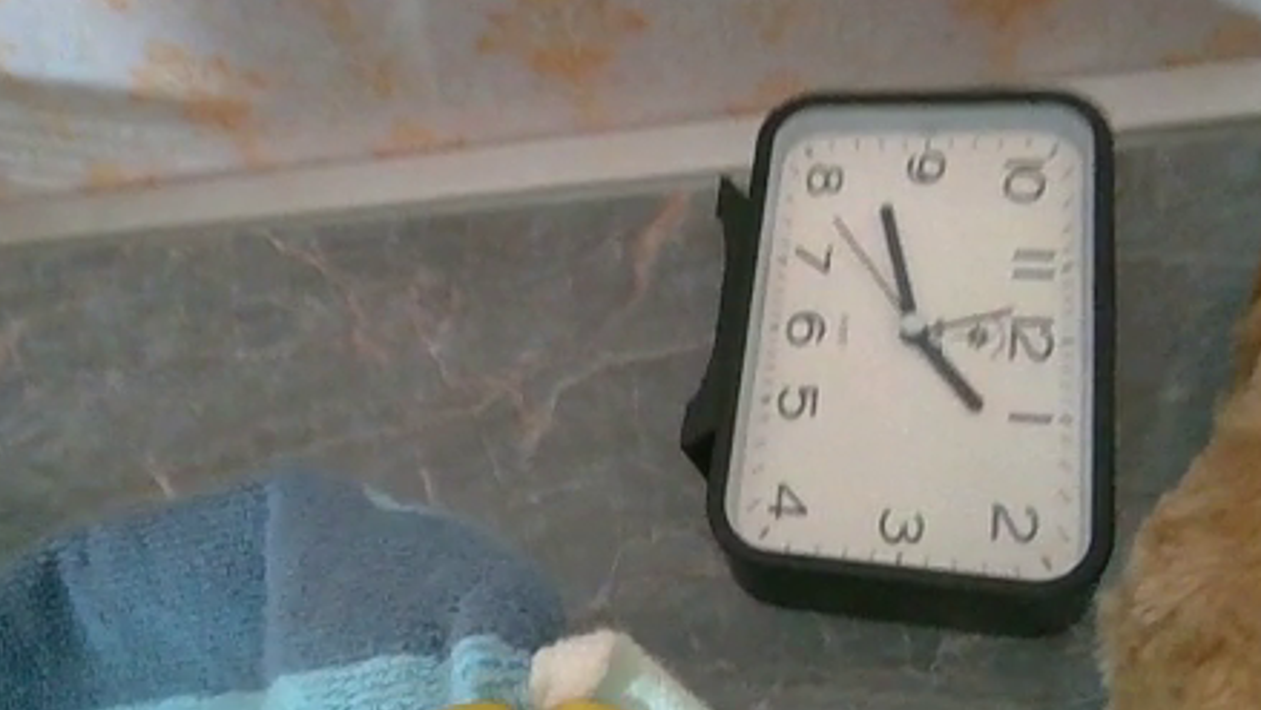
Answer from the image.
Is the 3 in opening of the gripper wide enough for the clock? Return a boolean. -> false
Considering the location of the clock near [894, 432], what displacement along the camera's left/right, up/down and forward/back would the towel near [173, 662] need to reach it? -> 5.9 in to the right; 1.0 in up; 4.9 in forward
